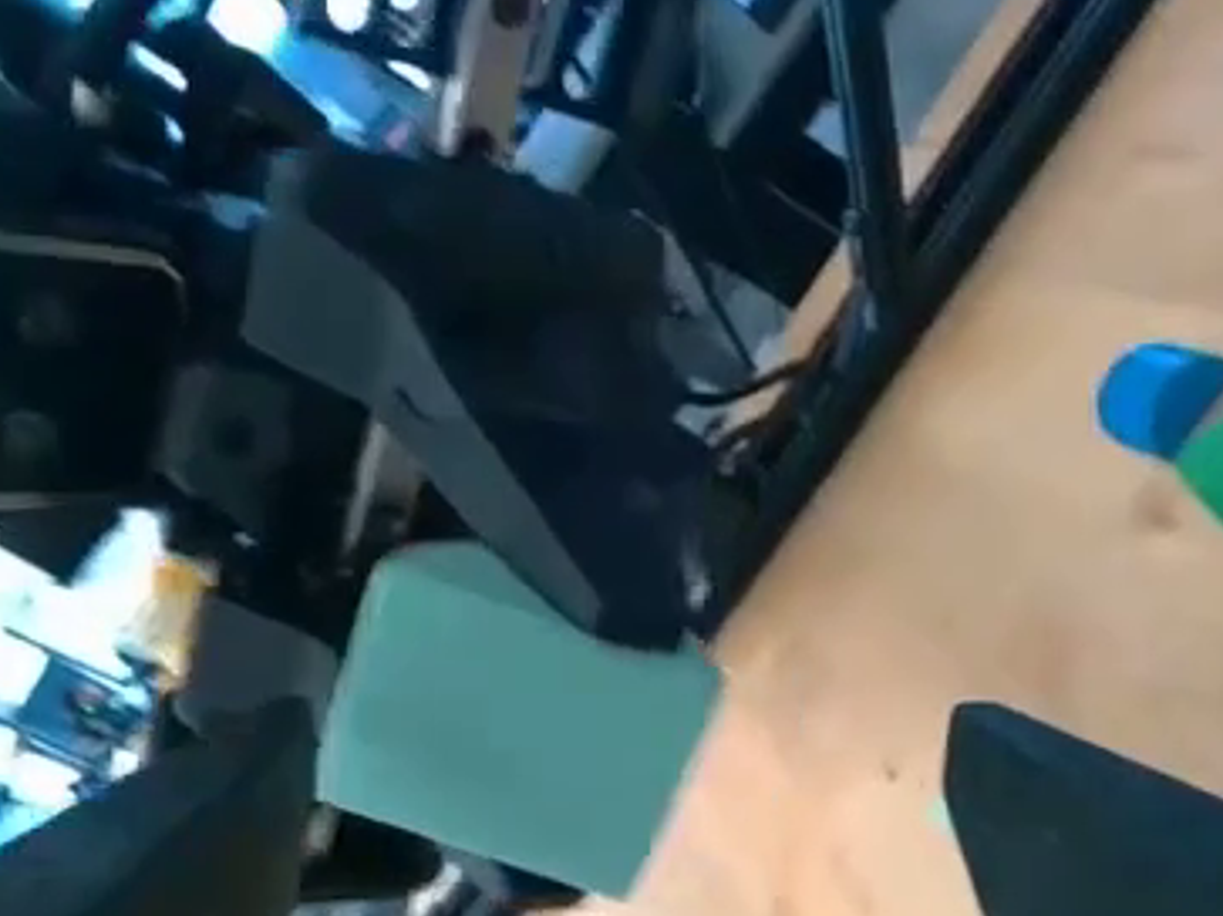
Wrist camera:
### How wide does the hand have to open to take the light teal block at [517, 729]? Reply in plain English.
The physical width of the light teal block at [517, 729] comes out to 36 millimetres.

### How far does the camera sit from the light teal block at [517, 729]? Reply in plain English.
The camera depth at the light teal block at [517, 729] is 112 millimetres.

